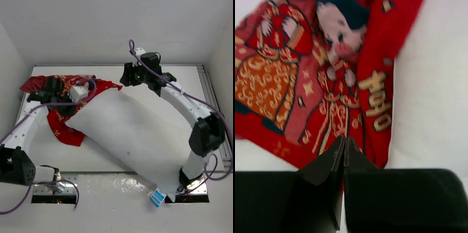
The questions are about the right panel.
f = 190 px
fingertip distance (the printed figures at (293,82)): 211 millimetres.
